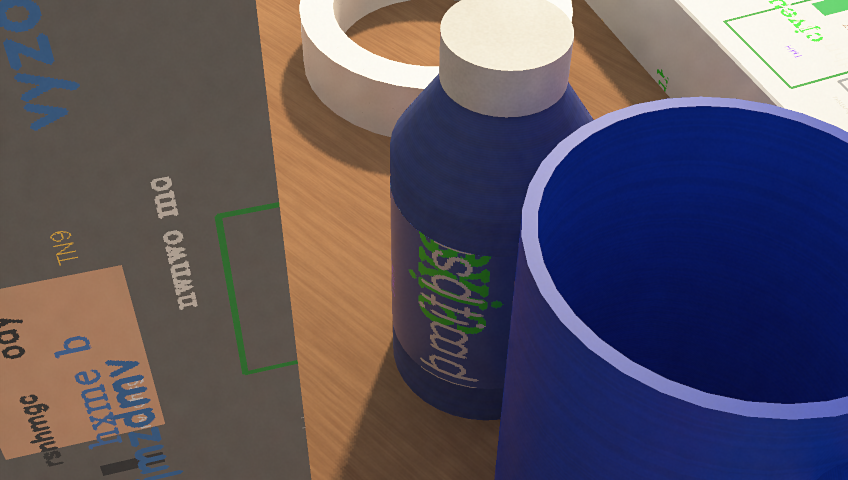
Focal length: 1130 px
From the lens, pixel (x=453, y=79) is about 10 inches away.
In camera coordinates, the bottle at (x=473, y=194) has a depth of 10 inches.
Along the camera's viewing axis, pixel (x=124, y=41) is 4 inches out.
